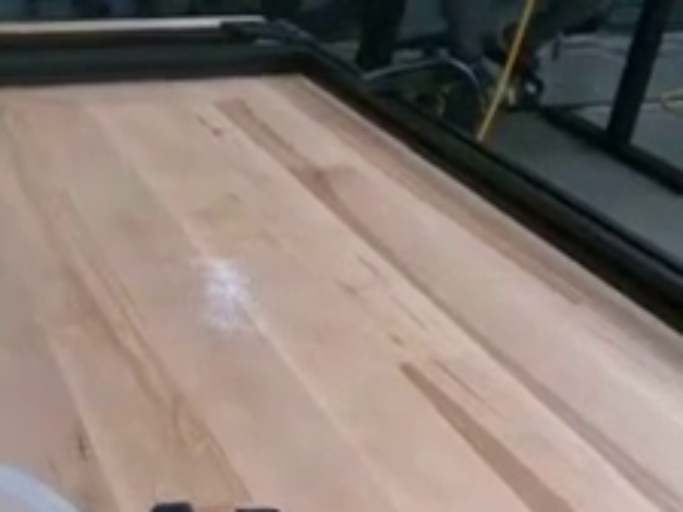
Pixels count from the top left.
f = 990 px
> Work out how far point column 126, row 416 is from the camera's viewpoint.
approx. 14.1 inches
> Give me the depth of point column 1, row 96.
approx. 26.6 inches
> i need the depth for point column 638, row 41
approx. 129.1 inches
